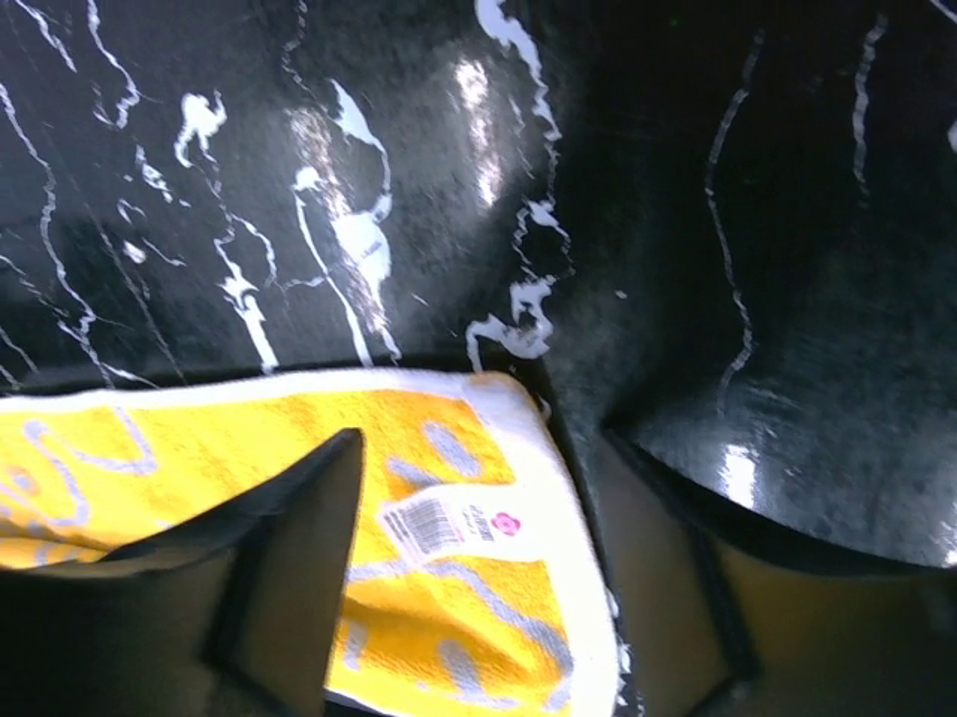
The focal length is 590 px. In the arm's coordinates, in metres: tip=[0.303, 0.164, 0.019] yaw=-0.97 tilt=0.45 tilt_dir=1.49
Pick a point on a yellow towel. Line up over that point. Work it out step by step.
Yellow towel: at (476, 613)
Going straight down, the gripper lands at: (486, 424)
Error right in the image ≈ -0.004 m
Error up in the image ≈ -0.085 m
Image right, in the arm's axes = (cos(yaw), sin(yaw)) = (cos(-0.97), sin(-0.97)) = (0.565, -0.825)
Image up, in the arm's axes = (-sin(yaw), cos(yaw)) = (0.825, 0.565)
Move = error right × image right + error up × image up = -0.004 × (0.565, -0.825) + (-0.085) × (0.825, 0.565) = (-0.072, -0.045) m
New position = tip + move = (0.303, 0.164) + (-0.072, -0.045) = (0.231, 0.119) m
Distance to move = √((-0.072)² + (-0.045)²) = 0.085 m
Lined up already (within 0.02 m)? 0.085 ≥ 0.02, so no
